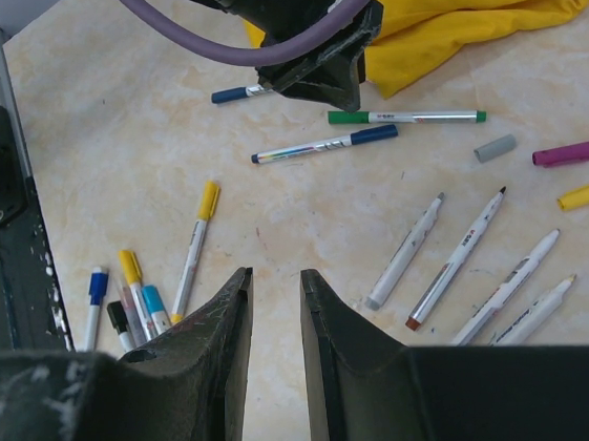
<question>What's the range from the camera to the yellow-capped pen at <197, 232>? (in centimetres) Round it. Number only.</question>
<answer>40</answer>
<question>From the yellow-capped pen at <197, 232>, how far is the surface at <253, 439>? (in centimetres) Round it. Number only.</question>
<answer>19</answer>
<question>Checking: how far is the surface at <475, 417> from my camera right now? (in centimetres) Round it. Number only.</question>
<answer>3</answer>
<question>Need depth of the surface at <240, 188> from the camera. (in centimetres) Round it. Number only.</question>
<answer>41</answer>
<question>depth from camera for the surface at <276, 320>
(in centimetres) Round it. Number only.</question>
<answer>35</answer>
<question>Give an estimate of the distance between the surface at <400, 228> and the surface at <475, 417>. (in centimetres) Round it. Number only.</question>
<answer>32</answer>
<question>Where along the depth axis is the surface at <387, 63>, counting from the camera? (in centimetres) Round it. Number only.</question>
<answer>38</answer>
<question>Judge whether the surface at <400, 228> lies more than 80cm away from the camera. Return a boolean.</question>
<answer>False</answer>
